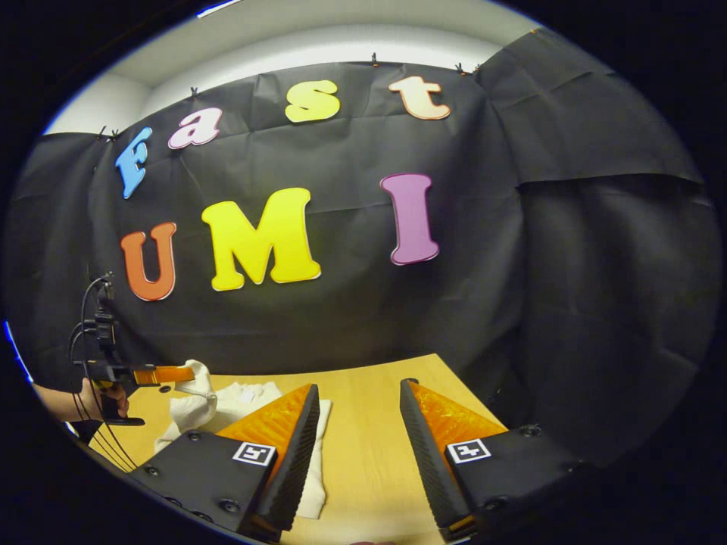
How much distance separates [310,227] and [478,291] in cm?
61.0

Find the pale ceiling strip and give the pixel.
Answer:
(329, 38)

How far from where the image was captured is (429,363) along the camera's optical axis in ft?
2.401

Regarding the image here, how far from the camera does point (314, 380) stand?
690 millimetres

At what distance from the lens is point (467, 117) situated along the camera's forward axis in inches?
27.59

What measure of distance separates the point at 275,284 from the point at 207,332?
0.329m

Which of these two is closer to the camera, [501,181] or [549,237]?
[549,237]

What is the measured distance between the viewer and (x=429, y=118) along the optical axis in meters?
0.707

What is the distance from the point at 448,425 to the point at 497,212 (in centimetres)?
86.9

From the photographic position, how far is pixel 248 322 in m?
0.701

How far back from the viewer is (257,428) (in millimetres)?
82

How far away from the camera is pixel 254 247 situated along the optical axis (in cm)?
67.9

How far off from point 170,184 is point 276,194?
0.439 m

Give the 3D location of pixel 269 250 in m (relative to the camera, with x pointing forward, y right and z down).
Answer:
(0.687, -0.283, -0.078)

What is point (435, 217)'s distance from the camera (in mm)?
742

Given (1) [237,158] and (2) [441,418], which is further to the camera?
(1) [237,158]

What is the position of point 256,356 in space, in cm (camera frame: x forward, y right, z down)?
(71.8, -36.3, 32.0)

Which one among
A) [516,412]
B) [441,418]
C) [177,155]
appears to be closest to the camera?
[441,418]
